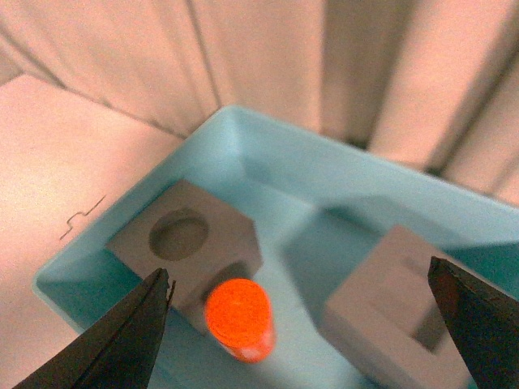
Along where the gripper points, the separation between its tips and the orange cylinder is 7.0 centimeters.
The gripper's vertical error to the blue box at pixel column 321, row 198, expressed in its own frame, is 9.7 centimeters down.
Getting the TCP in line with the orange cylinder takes 2.2 centimeters to the left and 10.1 centimeters down.
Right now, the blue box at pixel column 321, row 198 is 23.9 centimeters from the gripper tips.
